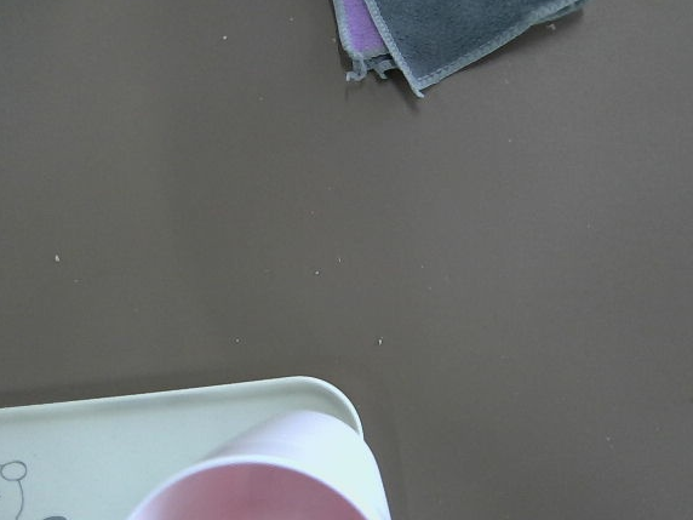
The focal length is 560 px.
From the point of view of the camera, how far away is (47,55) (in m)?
0.358

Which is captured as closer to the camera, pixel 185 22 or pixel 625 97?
pixel 625 97

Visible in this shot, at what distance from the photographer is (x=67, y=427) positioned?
344 millimetres

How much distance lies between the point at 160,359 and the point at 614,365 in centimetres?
25.6

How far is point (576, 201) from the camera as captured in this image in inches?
11.72

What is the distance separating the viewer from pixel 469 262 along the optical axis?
0.307m

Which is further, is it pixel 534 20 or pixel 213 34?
pixel 213 34

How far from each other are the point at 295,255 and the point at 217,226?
51 millimetres

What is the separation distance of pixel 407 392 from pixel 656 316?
0.135m

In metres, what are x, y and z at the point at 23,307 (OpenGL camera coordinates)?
(-0.205, -0.030, -0.354)

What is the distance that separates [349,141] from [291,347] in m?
0.123

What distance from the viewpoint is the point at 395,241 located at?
314 millimetres

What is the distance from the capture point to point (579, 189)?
0.976 feet

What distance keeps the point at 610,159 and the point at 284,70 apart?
0.187 meters

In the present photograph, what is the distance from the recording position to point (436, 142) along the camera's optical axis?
0.312 metres

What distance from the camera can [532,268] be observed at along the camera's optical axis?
0.301 metres

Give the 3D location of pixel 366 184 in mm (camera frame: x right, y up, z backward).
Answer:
(11, 43, -318)

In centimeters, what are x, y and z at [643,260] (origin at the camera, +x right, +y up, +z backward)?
(15.4, 0.0, -29.1)

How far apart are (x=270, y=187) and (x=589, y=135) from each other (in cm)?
17.7

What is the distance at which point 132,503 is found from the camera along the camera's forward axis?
335 millimetres
